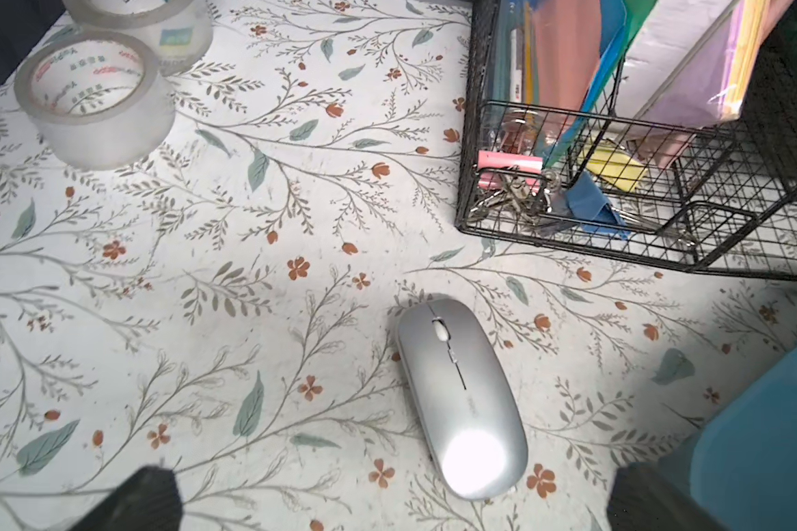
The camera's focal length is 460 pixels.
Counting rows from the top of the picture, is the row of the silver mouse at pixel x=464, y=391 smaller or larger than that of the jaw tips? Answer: Smaller.
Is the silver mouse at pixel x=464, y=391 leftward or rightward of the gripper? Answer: Right.
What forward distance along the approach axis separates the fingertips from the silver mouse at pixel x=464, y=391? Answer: About 133 mm.
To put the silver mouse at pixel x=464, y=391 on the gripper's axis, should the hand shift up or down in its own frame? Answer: Down.
